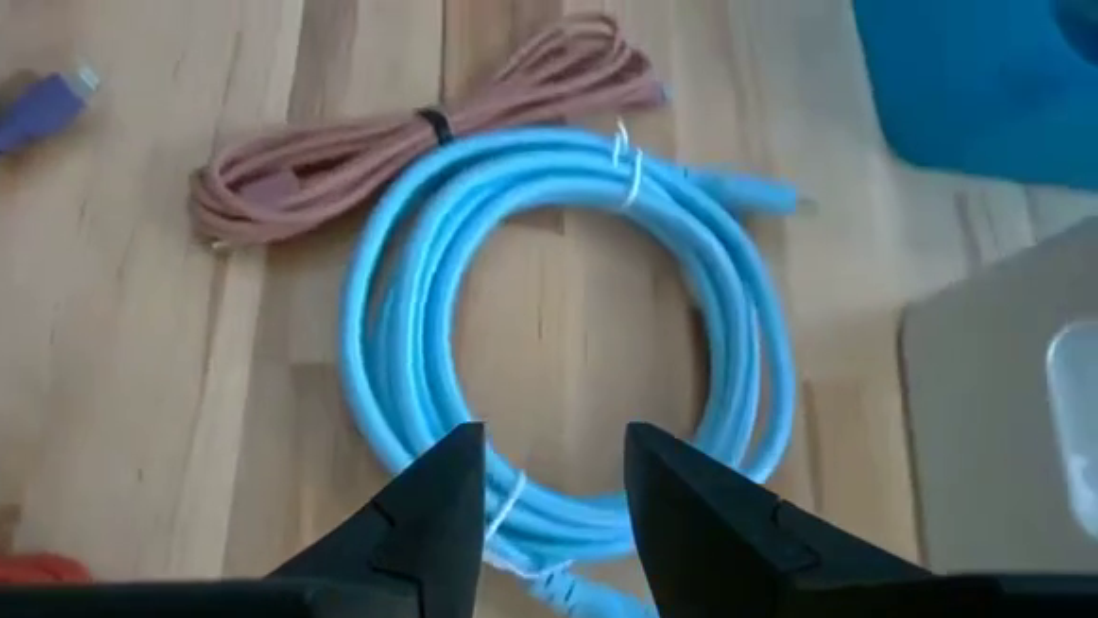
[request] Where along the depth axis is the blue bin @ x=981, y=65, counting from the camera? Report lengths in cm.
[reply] 21.2cm
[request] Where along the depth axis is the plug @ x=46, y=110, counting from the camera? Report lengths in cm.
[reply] 15.3cm
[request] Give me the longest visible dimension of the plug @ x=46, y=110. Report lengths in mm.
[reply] 30mm
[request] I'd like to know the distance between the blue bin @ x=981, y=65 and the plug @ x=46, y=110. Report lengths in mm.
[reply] 292mm
